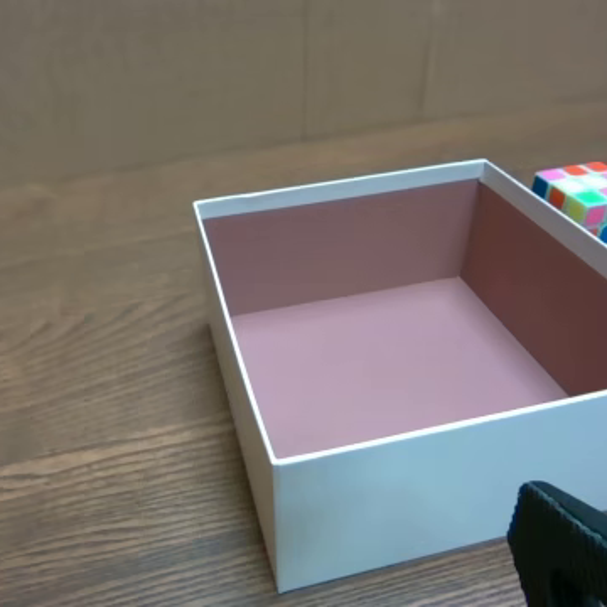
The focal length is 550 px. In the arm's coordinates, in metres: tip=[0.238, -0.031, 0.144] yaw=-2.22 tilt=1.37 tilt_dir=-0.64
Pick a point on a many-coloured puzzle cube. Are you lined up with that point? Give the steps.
Many-coloured puzzle cube: at (596, 194)
Where the gripper would land if lowered straight down: below the picture
Offset right in the picture ≈ 0.236 m
Offset up in the picture ≈ 0.290 m
Picture right, in the arm's axes = (cos(yaw), sin(yaw)) = (cos(-2.22), sin(-2.22)) = (-0.605, -0.797)
Picture up, in the arm's axes = (-sin(yaw), cos(yaw)) = (0.797, -0.605)
Move = offset right × picture right + offset up × picture up = 0.236 × (-0.605, -0.797) + 0.290 × (0.797, -0.605) = (0.088, -0.364) m
New position = tip + move = (0.238, -0.031) + (0.088, -0.364) = (0.326, -0.395) m
Length of the move = √(0.088² + (-0.364)²) = 0.374 m
Lined up (within 0.02 m)? 0.374 ≥ 0.02, so no
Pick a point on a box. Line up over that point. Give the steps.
Box: at (461, 356)
Where the gripper would land if lowered straight down: below the picture
Offset right in the picture ≈ 0.124 m
Offset up in the picture ≈ 0.192 m
Picture right, in the arm's axes = (cos(yaw), sin(yaw)) = (cos(-2.22), sin(-2.22)) = (-0.605, -0.797)
Picture up, in the arm's axes = (-sin(yaw), cos(yaw)) = (0.797, -0.605)
Move = offset right × picture right + offset up × picture up = 0.124 × (-0.605, -0.797) + 0.192 × (0.797, -0.605) = (0.078, -0.215) m
New position = tip + move = (0.238, -0.031) + (0.078, -0.215) = (0.316, -0.246) m
Length of the move = √(0.078² + (-0.215)²) = 0.229 m
Already lined up (within 0.02 m)? 0.229 ≥ 0.02, so no
